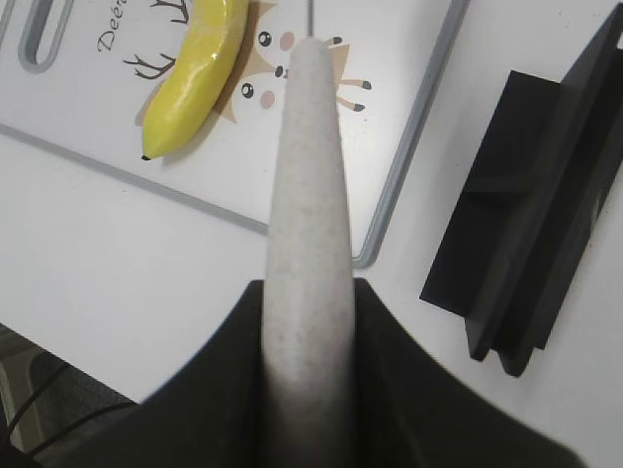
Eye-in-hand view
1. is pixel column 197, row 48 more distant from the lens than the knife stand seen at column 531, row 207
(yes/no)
yes
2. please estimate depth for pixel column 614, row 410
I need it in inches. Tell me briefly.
Estimated at 11.3 inches.
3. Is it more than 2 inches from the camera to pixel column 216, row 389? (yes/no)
yes
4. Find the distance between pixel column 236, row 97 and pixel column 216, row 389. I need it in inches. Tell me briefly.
About 11.9 inches.
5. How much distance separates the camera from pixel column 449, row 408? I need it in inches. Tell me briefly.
Looks like 2.7 inches.
